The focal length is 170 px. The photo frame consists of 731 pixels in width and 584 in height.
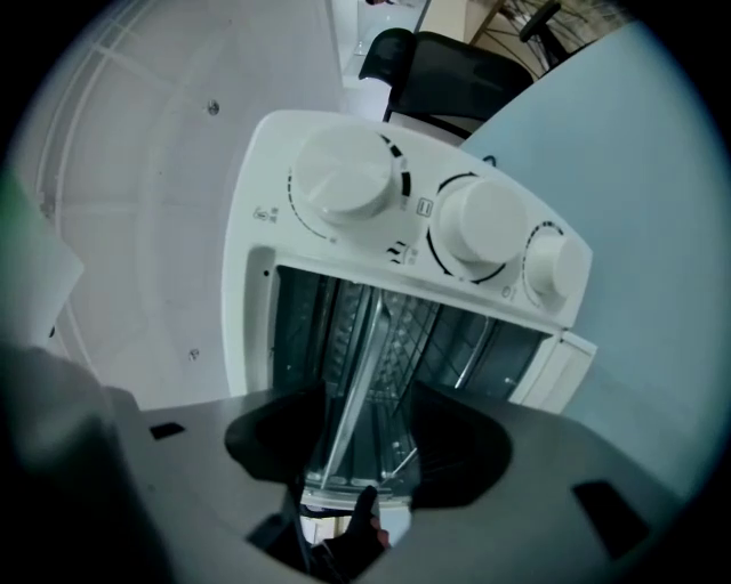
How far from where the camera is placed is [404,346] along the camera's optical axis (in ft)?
1.165

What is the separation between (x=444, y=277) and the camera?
0.252 feet

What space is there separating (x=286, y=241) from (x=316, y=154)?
1.52 inches

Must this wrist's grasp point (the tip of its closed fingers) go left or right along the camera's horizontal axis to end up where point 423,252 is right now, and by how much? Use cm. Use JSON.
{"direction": "right", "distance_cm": 3.2}

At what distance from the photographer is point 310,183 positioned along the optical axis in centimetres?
5.8

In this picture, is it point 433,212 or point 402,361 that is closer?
point 433,212

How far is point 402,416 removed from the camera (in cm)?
34.5

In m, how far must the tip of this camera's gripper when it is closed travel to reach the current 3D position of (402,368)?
0.294

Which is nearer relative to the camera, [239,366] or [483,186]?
[483,186]

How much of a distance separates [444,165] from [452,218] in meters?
0.028

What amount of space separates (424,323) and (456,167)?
0.980 ft

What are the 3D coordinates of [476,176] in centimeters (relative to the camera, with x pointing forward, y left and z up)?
(6.5, -5.3, 5.8)

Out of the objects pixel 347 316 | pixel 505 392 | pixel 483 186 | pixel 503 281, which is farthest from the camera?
pixel 347 316

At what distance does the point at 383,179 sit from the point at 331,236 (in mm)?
31

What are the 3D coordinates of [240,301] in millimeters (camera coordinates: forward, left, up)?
(76, 64, -3)

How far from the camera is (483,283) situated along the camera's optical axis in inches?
3.07

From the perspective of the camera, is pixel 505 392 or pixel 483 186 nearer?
pixel 483 186

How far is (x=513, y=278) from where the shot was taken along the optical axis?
3.07 inches

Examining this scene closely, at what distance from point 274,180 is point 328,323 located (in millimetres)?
298

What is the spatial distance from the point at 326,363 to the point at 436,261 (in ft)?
1.176

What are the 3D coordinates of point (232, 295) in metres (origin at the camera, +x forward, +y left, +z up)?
(0.075, 0.069, 0.000)

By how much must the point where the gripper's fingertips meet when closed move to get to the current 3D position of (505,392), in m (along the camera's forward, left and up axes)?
(0.034, -0.155, -0.051)

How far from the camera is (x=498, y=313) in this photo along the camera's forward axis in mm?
89

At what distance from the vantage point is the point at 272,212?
0.066 m

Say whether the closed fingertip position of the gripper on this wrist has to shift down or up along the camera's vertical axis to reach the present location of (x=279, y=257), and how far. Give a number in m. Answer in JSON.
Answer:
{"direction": "up", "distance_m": 0.072}

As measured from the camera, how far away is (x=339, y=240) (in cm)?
7.1

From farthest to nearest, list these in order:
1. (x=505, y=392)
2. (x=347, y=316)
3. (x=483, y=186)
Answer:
(x=347, y=316), (x=505, y=392), (x=483, y=186)
